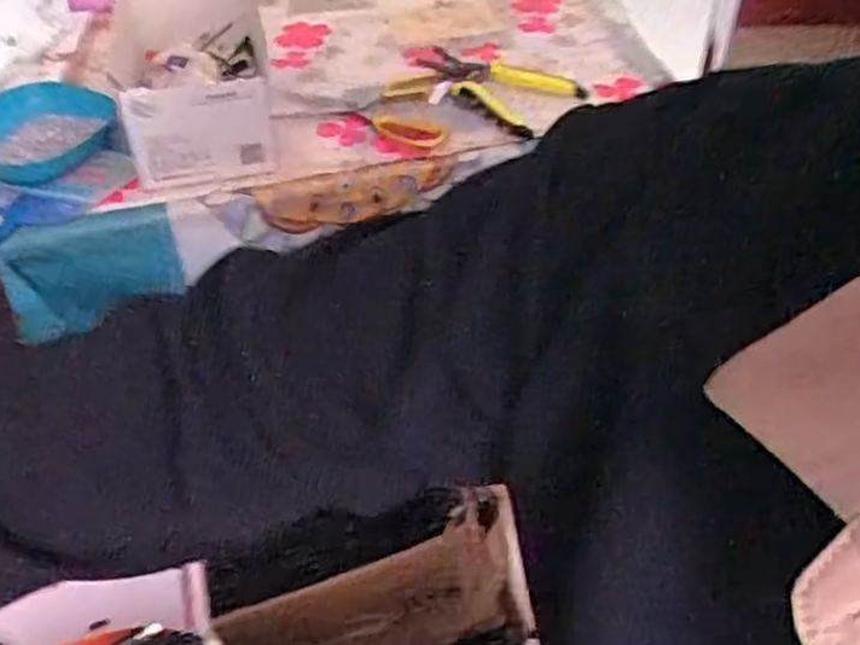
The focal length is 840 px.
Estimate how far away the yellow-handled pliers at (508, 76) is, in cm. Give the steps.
Opposite edges: (414, 59), (587, 100)
Actual size across the view: about 17.6 cm
Size in pixels = sqrt((587 - 414)^2 + (100 - 59)^2) = 178 px
Distance = focal length * actual size / size in pixels = 840 * 17.6 / 178 = 83.1 cm
